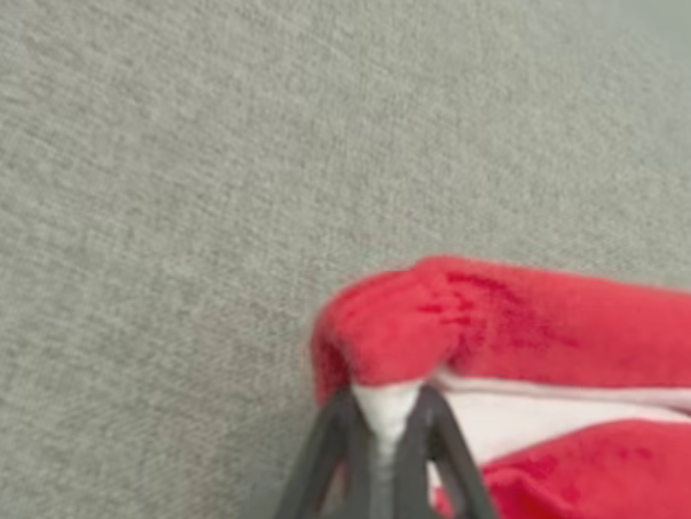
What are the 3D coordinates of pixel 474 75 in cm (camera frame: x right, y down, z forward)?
(3.1, -4.4, 20.9)

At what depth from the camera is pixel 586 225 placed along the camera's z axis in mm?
199

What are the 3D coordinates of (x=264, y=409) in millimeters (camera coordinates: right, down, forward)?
(-12, 22, 123)

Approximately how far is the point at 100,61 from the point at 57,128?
0.71 inches

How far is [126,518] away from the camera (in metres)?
0.10

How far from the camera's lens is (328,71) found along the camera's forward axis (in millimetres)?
177

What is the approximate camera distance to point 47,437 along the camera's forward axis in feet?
0.34

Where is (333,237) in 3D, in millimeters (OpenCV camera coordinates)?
(-2, -4, 150)

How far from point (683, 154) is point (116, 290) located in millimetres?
196

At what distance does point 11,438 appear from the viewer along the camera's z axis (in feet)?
0.33

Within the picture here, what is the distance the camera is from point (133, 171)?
134 mm

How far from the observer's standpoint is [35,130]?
12.9 centimetres

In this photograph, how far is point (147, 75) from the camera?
14.7 centimetres

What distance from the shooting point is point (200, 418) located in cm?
11.6
